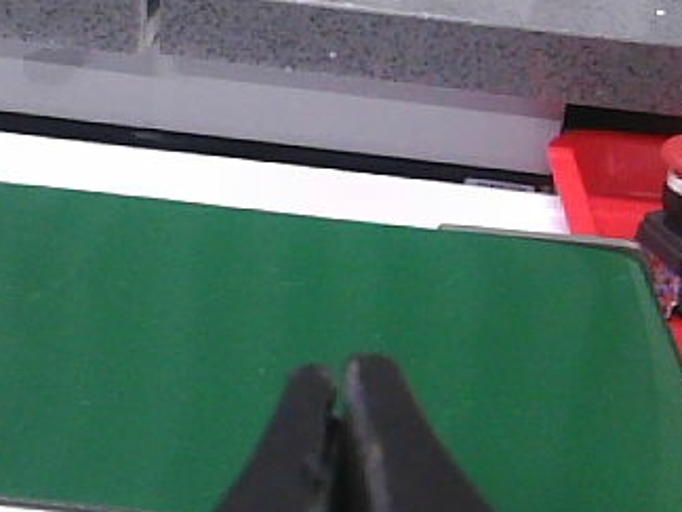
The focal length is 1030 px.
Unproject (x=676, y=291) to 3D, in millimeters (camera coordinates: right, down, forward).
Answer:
(146, 15, 457)

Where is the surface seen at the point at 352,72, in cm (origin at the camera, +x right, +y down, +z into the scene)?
(0.6, -9.4, 52.9)

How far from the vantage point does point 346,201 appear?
54.1cm

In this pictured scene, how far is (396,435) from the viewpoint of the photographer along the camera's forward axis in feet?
0.315

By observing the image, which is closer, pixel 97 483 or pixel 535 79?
pixel 97 483

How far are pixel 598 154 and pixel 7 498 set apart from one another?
380 mm

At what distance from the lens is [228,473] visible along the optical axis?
0.885 feet

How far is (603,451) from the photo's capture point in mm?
292

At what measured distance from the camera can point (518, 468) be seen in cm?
28.2

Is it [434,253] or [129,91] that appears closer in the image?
[434,253]

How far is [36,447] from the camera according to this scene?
0.271 meters

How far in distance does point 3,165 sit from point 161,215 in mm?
206

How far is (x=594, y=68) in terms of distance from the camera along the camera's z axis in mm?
517

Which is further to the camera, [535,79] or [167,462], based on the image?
[535,79]

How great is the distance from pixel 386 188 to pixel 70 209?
0.222 m

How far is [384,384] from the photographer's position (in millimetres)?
108

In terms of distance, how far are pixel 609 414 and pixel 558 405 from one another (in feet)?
0.048

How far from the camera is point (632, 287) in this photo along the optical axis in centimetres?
36.3

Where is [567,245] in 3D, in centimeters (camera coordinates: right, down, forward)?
(8.3, -0.4, 38.1)

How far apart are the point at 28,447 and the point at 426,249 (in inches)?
6.16

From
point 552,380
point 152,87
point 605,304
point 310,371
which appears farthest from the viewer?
point 152,87

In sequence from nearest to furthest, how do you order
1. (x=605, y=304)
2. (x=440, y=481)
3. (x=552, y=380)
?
(x=440, y=481)
(x=552, y=380)
(x=605, y=304)

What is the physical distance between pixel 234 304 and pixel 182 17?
0.778 feet
